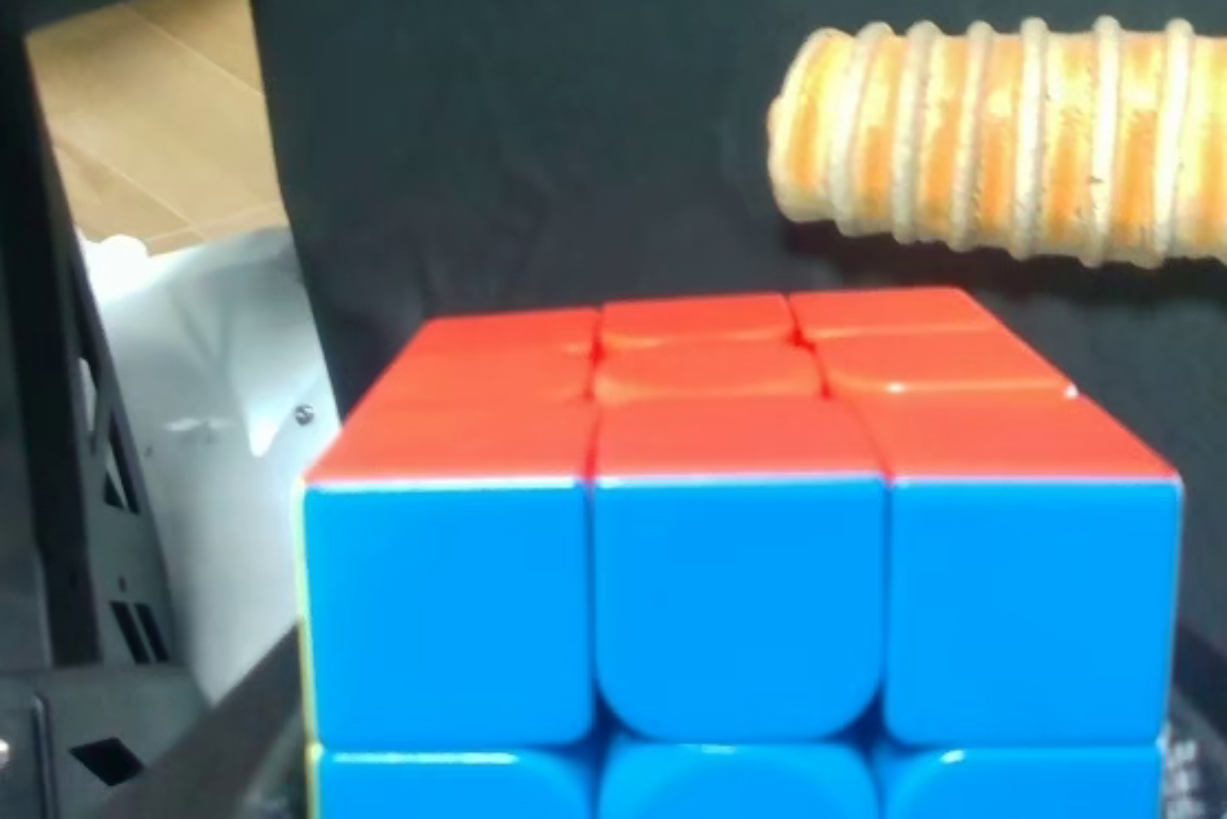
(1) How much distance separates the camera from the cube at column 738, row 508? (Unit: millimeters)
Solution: It's roughly 87 millimeters from the lens.
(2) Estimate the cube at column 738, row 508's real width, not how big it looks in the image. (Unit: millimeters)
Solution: Approximately 19 millimeters.
